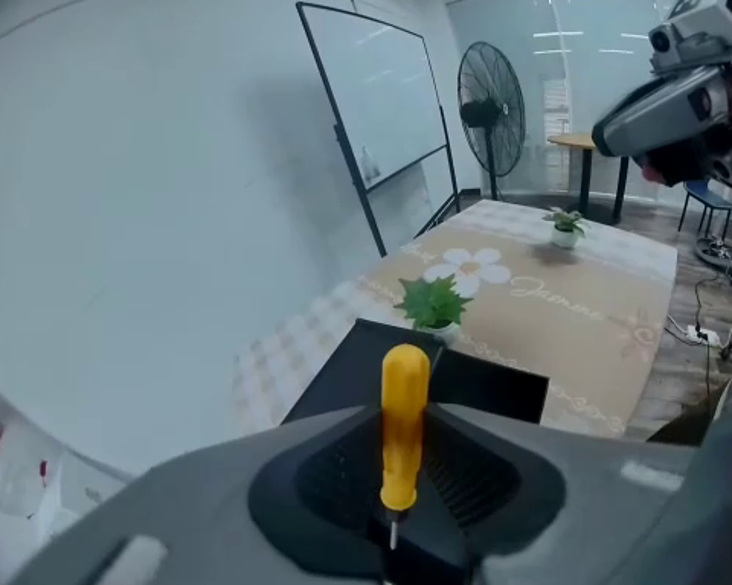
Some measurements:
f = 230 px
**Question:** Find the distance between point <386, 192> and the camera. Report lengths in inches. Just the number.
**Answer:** 61

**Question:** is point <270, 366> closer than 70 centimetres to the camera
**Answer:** yes

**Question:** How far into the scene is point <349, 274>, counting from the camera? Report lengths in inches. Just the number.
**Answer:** 55

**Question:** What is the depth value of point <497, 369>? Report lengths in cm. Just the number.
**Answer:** 22

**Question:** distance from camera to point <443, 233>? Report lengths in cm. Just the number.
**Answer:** 60

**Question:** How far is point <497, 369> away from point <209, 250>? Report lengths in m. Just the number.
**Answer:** 0.98

